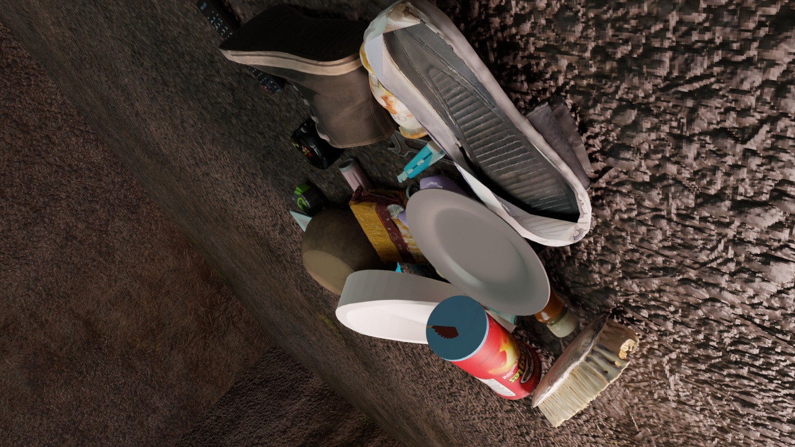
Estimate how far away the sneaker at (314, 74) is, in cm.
63.6
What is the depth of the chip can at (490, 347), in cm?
76.6
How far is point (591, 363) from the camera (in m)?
0.675
